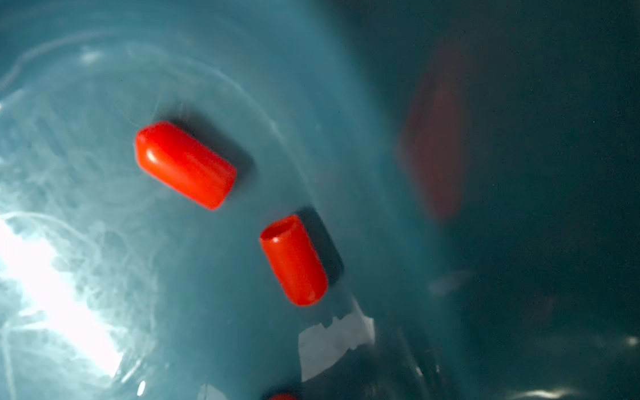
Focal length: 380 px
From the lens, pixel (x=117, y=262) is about 7.6 centimeters away.
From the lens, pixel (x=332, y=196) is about 8.4 centimeters away.
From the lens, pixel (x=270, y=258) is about 8.0 centimeters away.
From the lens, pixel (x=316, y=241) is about 8.6 centimeters away.
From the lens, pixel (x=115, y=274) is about 7.7 centimeters away.
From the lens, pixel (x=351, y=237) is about 8.8 centimeters away.
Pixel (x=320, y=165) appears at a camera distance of 8.2 centimeters.
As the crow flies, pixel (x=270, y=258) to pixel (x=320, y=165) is 2.1 centimeters.
